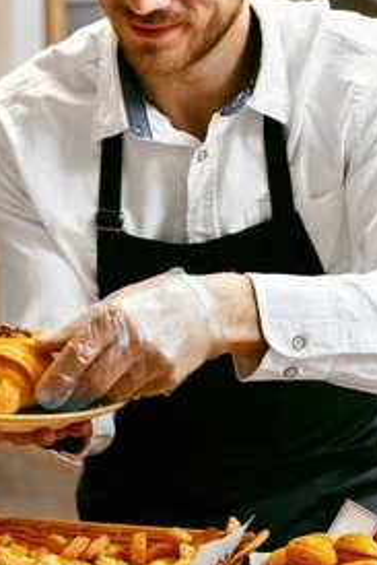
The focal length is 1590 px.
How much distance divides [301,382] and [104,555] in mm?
499

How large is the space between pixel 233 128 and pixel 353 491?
1.65ft

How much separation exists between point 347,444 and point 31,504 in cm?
141

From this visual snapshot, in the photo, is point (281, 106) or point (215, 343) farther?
point (281, 106)

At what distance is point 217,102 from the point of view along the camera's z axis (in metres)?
2.06

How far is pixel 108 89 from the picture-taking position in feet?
6.72

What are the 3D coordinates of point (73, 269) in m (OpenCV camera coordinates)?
(-0.15, -0.02, 2.10)

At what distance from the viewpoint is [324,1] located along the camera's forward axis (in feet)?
7.06

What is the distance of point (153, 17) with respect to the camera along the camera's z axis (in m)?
1.82

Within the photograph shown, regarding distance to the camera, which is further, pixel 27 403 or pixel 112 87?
pixel 112 87

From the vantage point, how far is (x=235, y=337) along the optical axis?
66.1 inches

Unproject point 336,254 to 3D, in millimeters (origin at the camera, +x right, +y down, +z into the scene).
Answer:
(193, -36, 2065)

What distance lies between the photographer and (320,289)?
1.72 m

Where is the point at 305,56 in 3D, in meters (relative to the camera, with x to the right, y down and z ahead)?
(0.15, -0.29, 2.03)

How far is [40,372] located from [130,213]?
503 mm

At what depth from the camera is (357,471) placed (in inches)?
83.1

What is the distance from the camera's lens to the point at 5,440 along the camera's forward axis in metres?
1.65

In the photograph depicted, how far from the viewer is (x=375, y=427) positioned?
2142 millimetres

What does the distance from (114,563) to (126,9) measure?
0.64 m

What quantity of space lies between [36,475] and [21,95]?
141cm
